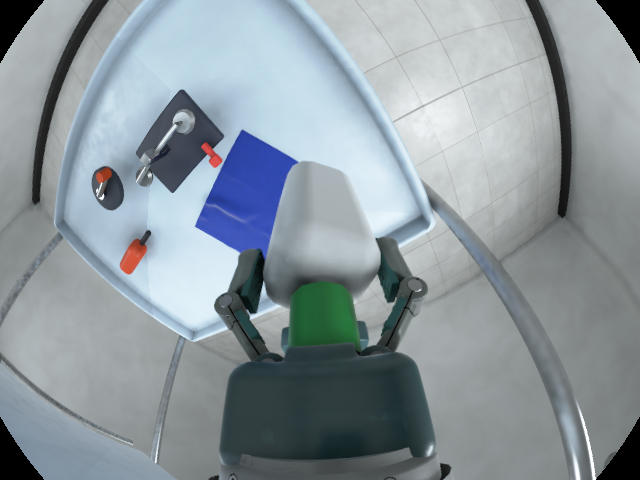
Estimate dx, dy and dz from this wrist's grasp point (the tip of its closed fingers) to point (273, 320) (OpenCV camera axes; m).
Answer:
(-0.450, 0.771, 1.887)

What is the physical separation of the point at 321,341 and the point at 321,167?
5.01 inches

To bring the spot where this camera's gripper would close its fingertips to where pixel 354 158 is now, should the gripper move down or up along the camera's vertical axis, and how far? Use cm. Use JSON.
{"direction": "up", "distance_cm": 16.9}

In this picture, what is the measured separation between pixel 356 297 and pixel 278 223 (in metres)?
0.052

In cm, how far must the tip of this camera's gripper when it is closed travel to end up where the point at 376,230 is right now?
41.7

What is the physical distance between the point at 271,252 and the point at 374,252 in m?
0.046

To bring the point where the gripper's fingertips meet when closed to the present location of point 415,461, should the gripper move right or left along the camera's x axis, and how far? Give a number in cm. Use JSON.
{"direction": "right", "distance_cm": 2.2}

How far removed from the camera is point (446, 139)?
1042 millimetres

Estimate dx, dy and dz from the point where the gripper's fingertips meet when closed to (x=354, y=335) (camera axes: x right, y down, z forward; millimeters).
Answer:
(13, 24, -47)

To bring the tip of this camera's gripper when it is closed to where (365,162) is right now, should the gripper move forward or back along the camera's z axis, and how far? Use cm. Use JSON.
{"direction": "forward", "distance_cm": 29.2}

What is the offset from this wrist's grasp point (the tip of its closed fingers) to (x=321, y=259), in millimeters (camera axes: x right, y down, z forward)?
(2, -2, -31)

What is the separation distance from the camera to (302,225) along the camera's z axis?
0.300ft

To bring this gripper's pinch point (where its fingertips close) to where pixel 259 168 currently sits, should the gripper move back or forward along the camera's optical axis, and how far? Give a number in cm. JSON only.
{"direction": "forward", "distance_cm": 28.9}

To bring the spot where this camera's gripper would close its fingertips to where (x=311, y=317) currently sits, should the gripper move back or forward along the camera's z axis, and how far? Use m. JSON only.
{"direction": "back", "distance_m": 0.045}

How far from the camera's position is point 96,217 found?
43.1cm

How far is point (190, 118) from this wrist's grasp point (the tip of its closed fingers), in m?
0.282

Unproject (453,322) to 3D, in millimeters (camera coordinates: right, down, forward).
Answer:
(1221, 755, 1661)

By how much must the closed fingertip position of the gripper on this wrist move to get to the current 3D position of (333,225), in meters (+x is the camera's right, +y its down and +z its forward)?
(0.007, -0.016, -0.024)

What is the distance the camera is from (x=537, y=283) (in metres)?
1.275

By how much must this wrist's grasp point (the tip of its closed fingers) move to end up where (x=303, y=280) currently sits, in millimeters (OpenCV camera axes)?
(-6, 8, -26)
